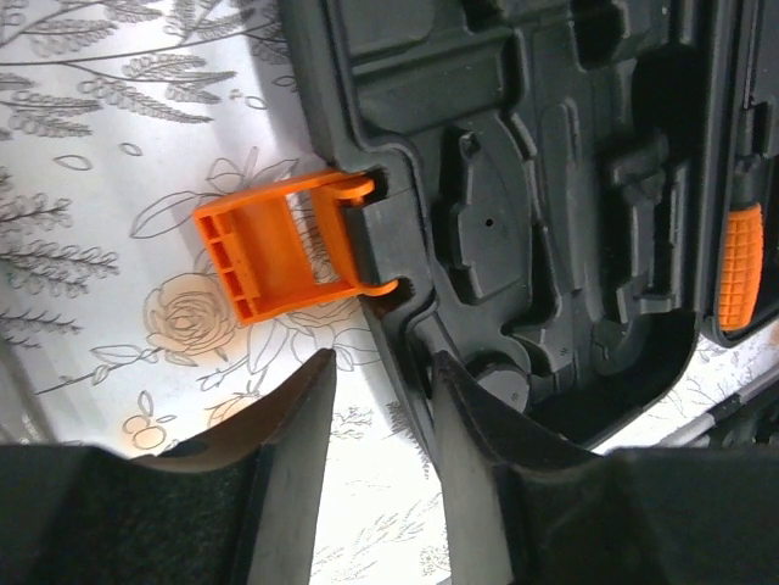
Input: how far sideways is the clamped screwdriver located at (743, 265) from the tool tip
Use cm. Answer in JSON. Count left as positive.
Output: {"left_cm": -16.4}
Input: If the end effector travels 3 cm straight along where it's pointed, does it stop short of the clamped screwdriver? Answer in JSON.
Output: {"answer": true}
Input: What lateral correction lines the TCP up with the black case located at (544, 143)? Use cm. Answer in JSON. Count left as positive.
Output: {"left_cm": -5.8}
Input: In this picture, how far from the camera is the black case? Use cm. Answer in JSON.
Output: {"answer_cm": 16.7}
